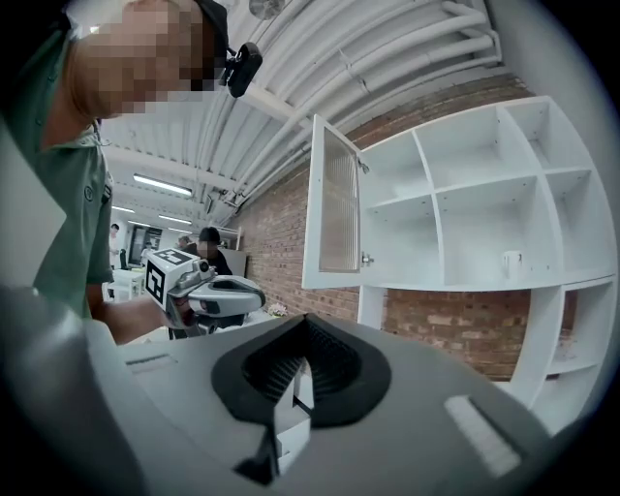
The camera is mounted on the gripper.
Query: whether the surface at (x=330, y=117) is farther from the viewer than the surface at (x=251, y=268)
Return a boolean.
Result: False
Query: distance from camera to the surface at (x=211, y=198)?
Result: Approximately 290 centimeters
Query: Tell me the distance between the surface at (x=256, y=131) and the surface at (x=330, y=117).
Result: Approximately 107 centimeters
Query: Give the 3D distance separating the surface at (x=308, y=121) and the surface at (x=211, y=198).
Result: Approximately 278 centimeters
Query: Please determine whether the surface at (x=298, y=170) is closer to the camera than the surface at (x=308, y=121). Return a boolean.
Result: False
